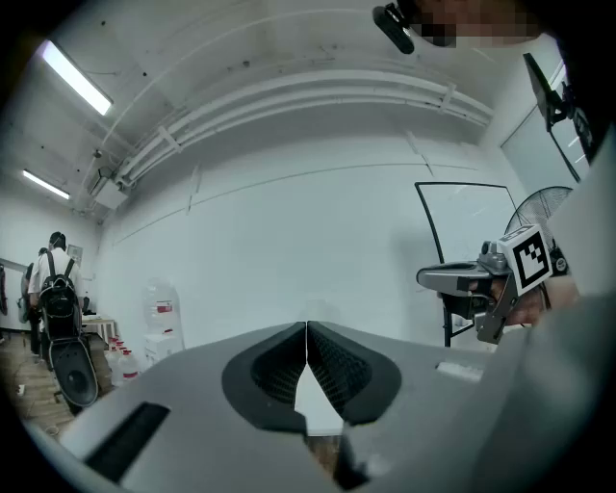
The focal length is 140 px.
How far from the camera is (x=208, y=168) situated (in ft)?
5.323

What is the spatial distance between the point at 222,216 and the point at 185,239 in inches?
22.28

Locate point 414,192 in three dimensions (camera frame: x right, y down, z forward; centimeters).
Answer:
(97.7, -51.7, 112.4)

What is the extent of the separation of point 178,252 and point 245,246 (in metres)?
0.935

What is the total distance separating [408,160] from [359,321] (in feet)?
5.365

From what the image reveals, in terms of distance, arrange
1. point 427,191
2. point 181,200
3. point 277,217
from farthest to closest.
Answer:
point 181,200
point 277,217
point 427,191

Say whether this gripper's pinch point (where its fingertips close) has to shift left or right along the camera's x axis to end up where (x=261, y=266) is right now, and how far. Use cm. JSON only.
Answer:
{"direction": "left", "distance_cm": 38.5}

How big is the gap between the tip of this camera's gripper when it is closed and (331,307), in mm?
945

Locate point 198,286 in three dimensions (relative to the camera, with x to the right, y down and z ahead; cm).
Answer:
(-104.1, 36.6, 117.1)

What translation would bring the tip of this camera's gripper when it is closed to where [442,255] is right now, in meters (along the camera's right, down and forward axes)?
(0.773, -0.009, 0.565)

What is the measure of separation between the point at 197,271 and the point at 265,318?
839mm

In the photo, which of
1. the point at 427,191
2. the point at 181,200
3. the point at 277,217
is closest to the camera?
the point at 427,191

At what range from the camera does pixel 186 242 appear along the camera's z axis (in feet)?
4.398

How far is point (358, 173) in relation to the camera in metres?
1.254

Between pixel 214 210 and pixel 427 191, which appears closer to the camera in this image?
pixel 427 191

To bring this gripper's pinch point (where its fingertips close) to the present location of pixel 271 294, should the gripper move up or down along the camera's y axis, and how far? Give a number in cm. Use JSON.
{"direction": "down", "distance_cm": 29.6}

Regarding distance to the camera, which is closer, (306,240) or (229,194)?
(306,240)

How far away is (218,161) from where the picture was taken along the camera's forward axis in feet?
5.348

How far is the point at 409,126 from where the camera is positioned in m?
1.376

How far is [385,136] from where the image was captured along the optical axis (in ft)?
4.431

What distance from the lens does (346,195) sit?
47.26 inches

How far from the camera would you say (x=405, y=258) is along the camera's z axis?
3.240 ft

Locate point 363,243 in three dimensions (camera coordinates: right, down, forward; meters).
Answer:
(0.418, -0.037, 1.069)

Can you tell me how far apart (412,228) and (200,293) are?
1.948 meters

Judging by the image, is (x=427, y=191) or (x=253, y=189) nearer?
(x=427, y=191)

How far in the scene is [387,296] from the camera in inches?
36.84

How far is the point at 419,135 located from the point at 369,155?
3.058 ft
